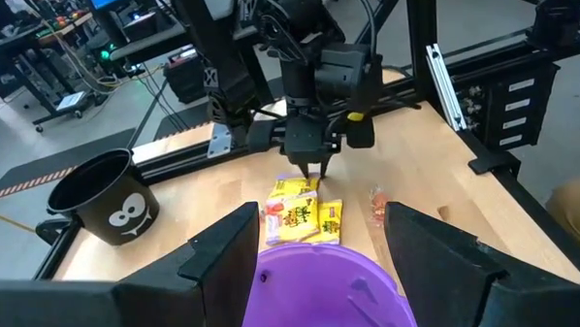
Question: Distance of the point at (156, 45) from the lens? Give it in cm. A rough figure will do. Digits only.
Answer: 114

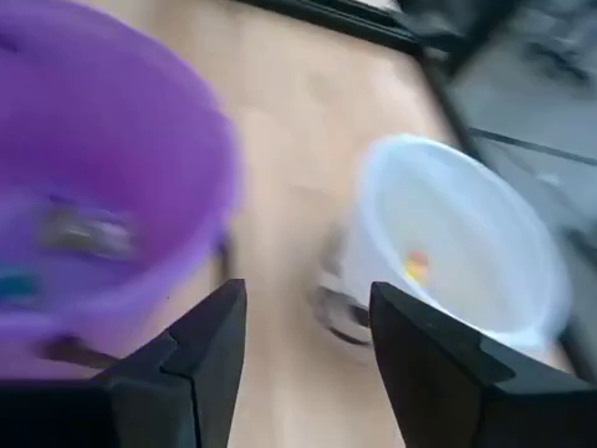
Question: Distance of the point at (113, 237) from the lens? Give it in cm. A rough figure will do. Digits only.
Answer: 27

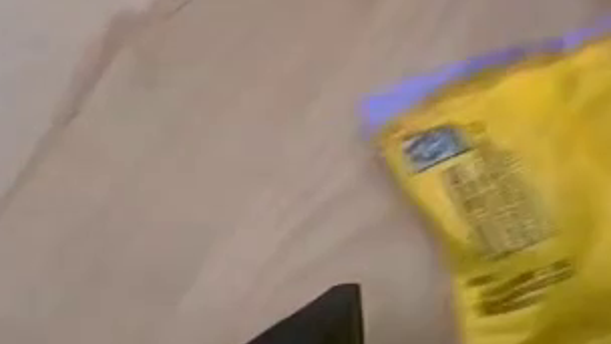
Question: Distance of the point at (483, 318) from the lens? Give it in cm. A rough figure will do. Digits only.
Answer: 13

